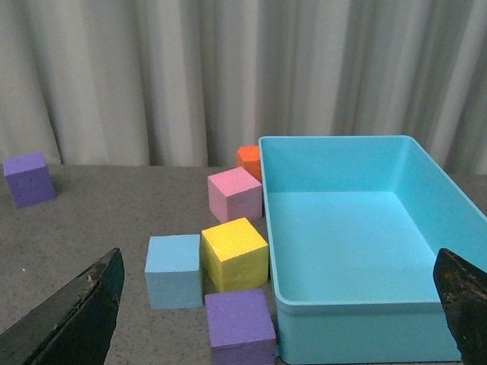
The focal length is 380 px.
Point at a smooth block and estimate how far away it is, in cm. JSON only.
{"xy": [173, 271], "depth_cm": 40.6}
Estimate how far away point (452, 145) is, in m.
0.721
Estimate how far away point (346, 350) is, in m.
0.355
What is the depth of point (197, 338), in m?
0.401
